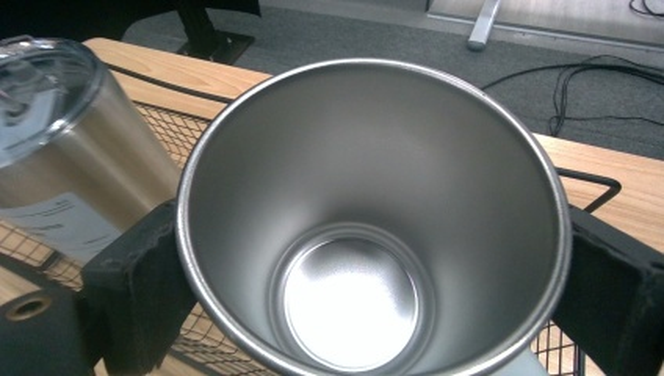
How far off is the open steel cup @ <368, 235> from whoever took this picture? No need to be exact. The camera sees the open steel cup @ <368, 235> at a depth of 0.12 m.
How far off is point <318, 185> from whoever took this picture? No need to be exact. The camera sees point <318, 185> at a depth of 0.11 m.
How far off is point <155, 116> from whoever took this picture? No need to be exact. The camera sees point <155, 116> at a depth of 0.37 m.
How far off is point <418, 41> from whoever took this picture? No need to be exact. The camera sees point <418, 41> at a depth of 1.48 m.
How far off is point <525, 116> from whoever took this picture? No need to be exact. The camera sees point <525, 116> at a depth of 1.20 m.
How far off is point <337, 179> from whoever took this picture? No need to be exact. The camera sees point <337, 179> at a depth of 0.11 m.
